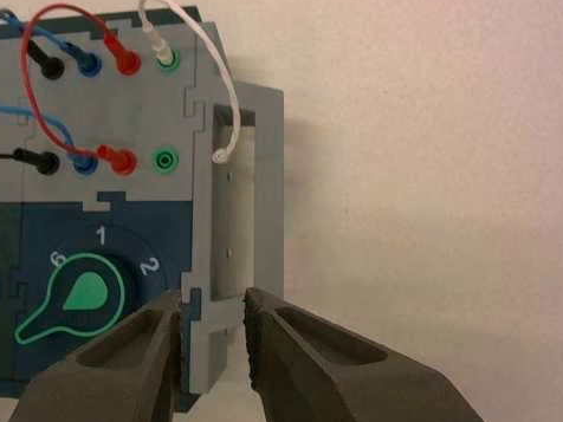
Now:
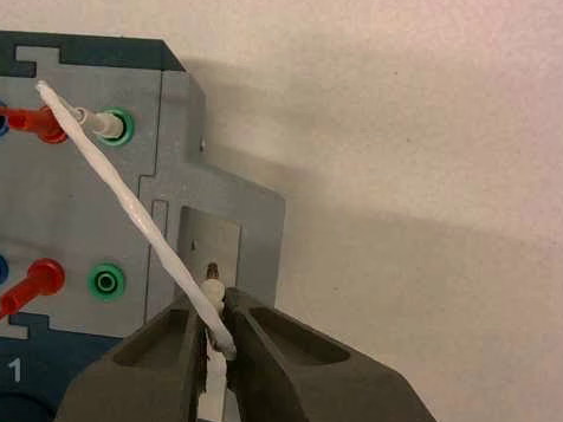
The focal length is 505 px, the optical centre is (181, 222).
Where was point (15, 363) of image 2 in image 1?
[101, 230]
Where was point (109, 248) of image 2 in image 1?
[166, 137]
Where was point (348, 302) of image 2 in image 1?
[357, 219]
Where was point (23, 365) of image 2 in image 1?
[106, 232]
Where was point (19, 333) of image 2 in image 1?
[104, 207]
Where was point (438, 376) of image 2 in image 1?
[442, 275]
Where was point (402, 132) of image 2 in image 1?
[379, 87]
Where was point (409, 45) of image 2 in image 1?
[374, 27]
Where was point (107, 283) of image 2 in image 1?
[165, 160]
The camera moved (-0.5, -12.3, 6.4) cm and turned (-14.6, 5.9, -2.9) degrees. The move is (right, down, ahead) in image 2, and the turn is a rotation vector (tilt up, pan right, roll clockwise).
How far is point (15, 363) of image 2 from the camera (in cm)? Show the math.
Match in image 1: (101, 230)
Lens distortion: small
Without the rotation = (101, 230) rotated by (14.6, -5.9, 2.9) degrees = (46, 92)
Disparity in y = 92 - 363 = -271 px
Pixels from centre = 92 - 222 = -130 px
Depth = (focal length × move down - pixels from centre × move ahead) / disparity = (505 × (-12.3) - (-130) × 6.4) / (-271) = (-6211.5 - (-832)) / (-271) = -5379.5 / (-271) = 19.9 cm
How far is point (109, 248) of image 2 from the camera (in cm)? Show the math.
Match in image 1: (166, 137)
Lens distortion: small
Without the rotation = (166, 137) rotated by (14.6, -5.9, 2.9) degrees = (118, -8)
Disparity in y = -8 - 248 = -256 px
Pixels from centre = -8 - 222 = -230 px
Depth = (focal length × move down - pixels from centre × move ahead) / disparity = (505 × (-12.3) - (-230) × 6.4) / (-256) = (-6211.5 - (-1472)) / (-256) = -4739.5 / (-256) = 18.5 cm
